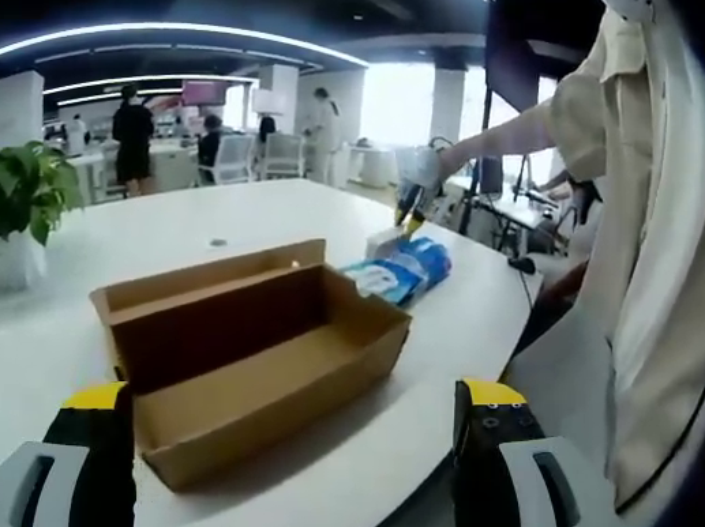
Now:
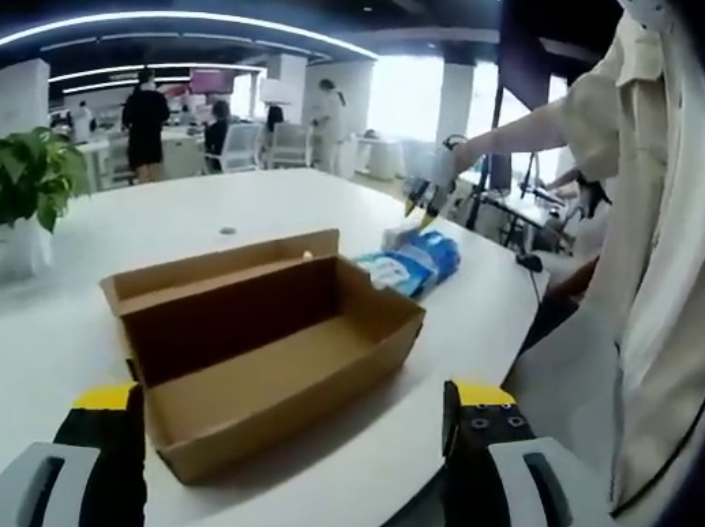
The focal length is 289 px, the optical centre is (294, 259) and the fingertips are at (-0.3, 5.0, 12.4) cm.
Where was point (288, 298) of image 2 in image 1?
[274, 308]
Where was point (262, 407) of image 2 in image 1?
[243, 413]
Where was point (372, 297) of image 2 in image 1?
[358, 305]
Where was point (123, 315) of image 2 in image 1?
[112, 325]
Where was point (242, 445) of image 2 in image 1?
[222, 452]
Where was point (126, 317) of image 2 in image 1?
[115, 327]
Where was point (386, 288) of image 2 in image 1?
[372, 295]
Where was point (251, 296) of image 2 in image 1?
[239, 305]
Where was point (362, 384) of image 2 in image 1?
[346, 392]
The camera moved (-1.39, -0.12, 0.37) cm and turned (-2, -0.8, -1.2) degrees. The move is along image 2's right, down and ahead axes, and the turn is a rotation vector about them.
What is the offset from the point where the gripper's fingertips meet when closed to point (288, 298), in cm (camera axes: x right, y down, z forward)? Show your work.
In image 1: (274, 308)
Lens distortion: small
With the camera's turn undone = (274, 308) rotated by (2, 0.8, 1.2) degrees = (277, 297)
Shift in x = 277 − 288 = -11 px
Pixels from centre = 277 − 294 = -17 px
Depth = (focal length × move right − pixels from centre × move ahead) ÷ shift = (289 × (-1.39) − (-17) × 0.37) ÷ (-11) = (-401.71 − (-6.29)) ÷ (-11) = -395.42 ÷ (-11) = 35.9 cm
Right of the camera ≈ -0.8 cm
Down from the camera ≈ 5.0 cm
From the fingertips = (right, down, depth) − fingertips = (-0.8, 5.0, 35.9) − (-0.3, 5.0, 12.4) = (-0.5, 0.0, 23.5) cm
Between the fingers? no
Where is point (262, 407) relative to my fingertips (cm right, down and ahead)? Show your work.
In image 1: (243, 413)
Lens distortion: too large to triangulate
Depth ≈ 26.9 cm
Right of the camera ≈ -3.3 cm
Down from the camera ≈ 15.3 cm
From the fingertips = (right, down, depth) − fingertips = (-3.3, 15.3, 26.9) − (-0.3, 5.0, 12.4) = (-3.0, 10.3, 14.5) cm
Between the fingers? no
